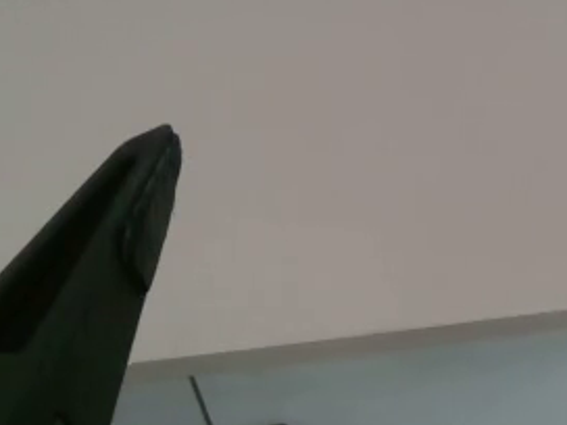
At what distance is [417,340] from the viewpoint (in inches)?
13.99

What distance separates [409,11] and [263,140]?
0.648 feet

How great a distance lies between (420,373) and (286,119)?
0.205 m

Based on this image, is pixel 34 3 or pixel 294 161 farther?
pixel 34 3

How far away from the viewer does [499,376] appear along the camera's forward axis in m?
0.372

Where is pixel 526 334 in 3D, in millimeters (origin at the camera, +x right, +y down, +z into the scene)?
(130, 66, 352)

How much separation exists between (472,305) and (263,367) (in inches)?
4.55

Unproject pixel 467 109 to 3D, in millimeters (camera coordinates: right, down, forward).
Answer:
(133, -74, 471)

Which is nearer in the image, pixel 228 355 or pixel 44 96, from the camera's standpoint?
pixel 228 355

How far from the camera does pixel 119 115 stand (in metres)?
0.511

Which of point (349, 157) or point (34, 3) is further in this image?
point (34, 3)

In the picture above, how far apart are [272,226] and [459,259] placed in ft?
0.376

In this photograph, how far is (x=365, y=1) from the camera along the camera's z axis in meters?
0.586

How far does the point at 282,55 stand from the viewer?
544 millimetres

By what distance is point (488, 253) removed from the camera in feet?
1.258

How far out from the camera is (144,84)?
0.535m

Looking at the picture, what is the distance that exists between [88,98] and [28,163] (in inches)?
2.85

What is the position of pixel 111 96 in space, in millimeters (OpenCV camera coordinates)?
(-126, -88, 529)

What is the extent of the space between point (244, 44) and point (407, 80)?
0.142 meters

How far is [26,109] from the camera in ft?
1.744

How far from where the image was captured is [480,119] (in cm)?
46.1
